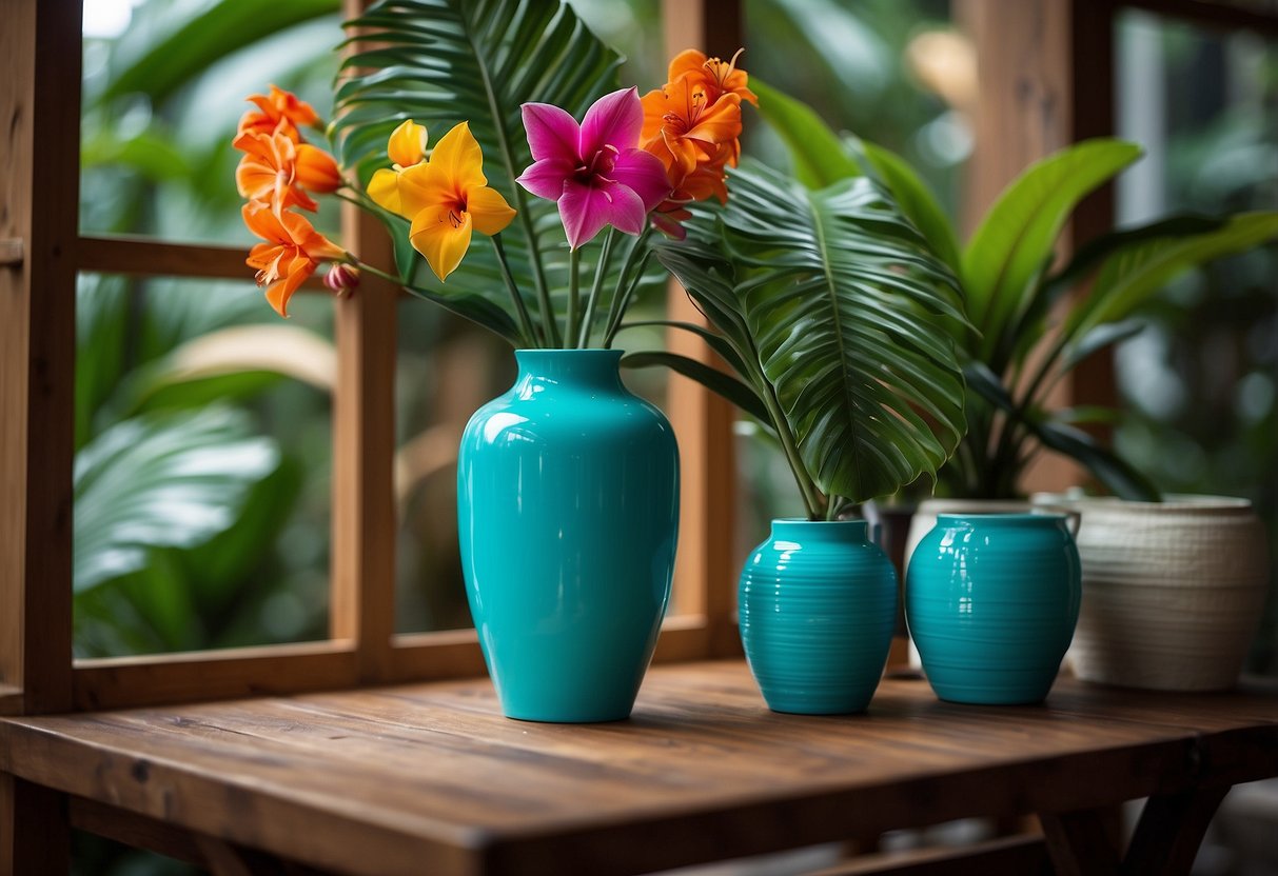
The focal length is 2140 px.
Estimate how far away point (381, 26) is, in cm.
192.2
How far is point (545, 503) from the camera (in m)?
1.752
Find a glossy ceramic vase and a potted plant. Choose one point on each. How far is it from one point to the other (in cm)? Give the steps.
Glossy ceramic vase: pixel (568, 534), depth: about 175.2 cm
Potted plant: pixel (822, 402), depth: about 175.7 cm
Offset in the image plane: about 23.5 cm
Depth offset = 175.7 - 175.2 = 0.5 cm
Total distance = sqrt(offset in the image plane^2 + depth offset^2) = sqrt(23.5^2 + 0.5^2) = 23.5 cm
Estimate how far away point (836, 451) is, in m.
1.744
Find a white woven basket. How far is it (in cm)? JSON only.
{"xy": [1168, 590], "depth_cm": 195.3}
